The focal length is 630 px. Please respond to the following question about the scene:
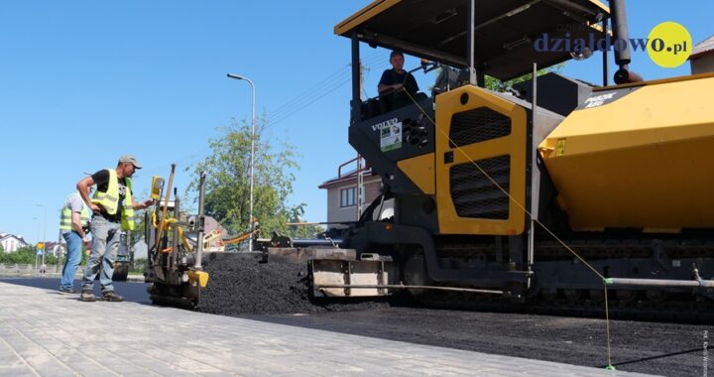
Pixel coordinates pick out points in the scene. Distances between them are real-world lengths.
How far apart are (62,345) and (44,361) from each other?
1.86 feet

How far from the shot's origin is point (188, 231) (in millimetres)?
7539

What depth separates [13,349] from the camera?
3803mm

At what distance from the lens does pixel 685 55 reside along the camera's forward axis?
7.42 meters

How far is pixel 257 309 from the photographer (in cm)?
667

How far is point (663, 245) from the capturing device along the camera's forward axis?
212 inches

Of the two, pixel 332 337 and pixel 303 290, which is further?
pixel 303 290

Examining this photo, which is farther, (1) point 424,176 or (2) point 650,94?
(1) point 424,176

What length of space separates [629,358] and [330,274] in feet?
13.1

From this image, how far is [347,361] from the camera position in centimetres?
350

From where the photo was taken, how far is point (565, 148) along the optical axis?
5.62m

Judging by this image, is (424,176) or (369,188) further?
(369,188)

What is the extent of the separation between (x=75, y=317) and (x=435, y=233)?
12.3ft

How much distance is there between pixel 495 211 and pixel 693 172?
6.11 ft

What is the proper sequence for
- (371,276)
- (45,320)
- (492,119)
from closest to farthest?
(45,320), (492,119), (371,276)

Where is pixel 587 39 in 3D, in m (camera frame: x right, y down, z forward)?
(2.87, -1.86, 7.79)

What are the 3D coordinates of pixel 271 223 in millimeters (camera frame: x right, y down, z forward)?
(-3944, 1619, 28766)

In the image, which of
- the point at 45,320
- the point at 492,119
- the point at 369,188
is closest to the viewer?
the point at 45,320

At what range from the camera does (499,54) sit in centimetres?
877

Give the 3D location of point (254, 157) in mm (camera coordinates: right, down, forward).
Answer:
(-4760, -1449, 29016)

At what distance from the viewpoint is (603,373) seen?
317 centimetres

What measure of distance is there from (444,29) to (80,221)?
19.1 feet

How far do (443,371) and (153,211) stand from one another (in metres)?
6.03
